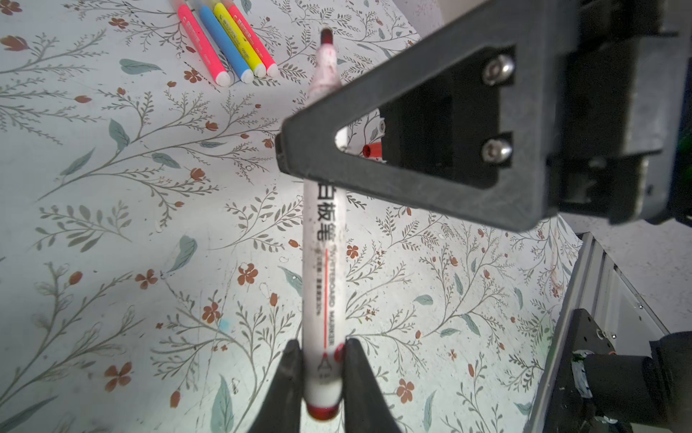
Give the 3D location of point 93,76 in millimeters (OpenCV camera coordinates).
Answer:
(-203, -113, 211)

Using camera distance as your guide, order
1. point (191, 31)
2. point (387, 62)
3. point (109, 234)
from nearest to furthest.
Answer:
point (387, 62) < point (109, 234) < point (191, 31)

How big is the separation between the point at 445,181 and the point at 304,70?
311 mm

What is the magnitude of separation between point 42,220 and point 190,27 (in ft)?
0.72

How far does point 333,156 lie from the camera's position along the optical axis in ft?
0.24

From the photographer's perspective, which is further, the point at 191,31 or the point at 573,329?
the point at 573,329

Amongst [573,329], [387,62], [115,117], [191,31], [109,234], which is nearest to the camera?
[387,62]

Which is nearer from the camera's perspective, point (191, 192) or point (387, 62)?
point (387, 62)

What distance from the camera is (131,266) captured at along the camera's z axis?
0.17m

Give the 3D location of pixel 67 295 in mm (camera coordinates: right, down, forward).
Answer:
(-163, 48, 152)

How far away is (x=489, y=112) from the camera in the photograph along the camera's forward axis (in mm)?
73

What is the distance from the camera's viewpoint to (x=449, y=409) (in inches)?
8.89

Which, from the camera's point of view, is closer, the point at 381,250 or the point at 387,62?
the point at 387,62

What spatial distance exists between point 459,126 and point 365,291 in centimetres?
18.4

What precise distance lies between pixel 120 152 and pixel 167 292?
115 millimetres

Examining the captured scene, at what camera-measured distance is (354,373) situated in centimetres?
7.3

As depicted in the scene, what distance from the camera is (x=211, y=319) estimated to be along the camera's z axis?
17.8cm

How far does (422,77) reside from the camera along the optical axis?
0.226 feet

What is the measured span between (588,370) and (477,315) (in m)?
0.15

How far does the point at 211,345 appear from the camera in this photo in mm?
172

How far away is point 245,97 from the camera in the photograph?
0.883ft

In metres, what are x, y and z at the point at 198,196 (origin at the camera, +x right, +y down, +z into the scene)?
(-0.109, -0.014, 0.208)

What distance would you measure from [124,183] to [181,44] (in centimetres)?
16.6
